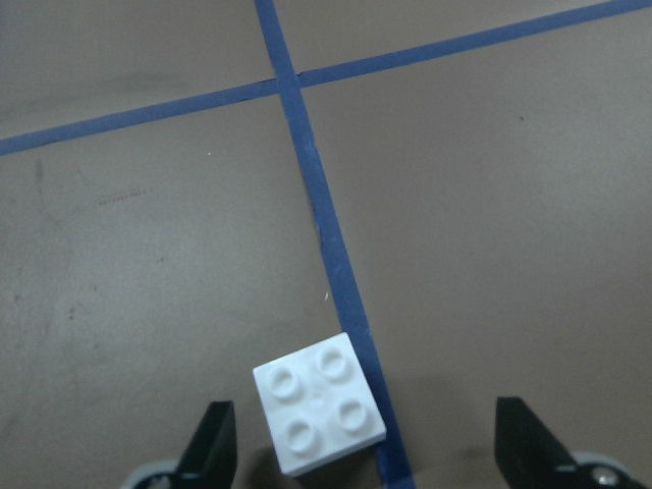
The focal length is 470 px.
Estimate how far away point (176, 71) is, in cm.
23.8
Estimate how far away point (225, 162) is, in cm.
20.9
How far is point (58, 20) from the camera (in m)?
0.264
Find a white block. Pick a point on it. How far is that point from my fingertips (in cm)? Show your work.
Where the fingertips would meet: pixel (363, 418), depth ≈ 16.0 cm
White block: pixel (322, 415), depth ≈ 13.6 cm
Forward = object depth - fingertip depth = 13.6 - 16.0 = -2.4 cm
Right of the fingertips ≈ -1.4 cm
Down from the fingertips ≈ -1.0 cm
Straight-line distance = √(forward² + right² + down²) = √((-2.4)² + (-1.4)² + (-1.0)²) = 3.0 cm
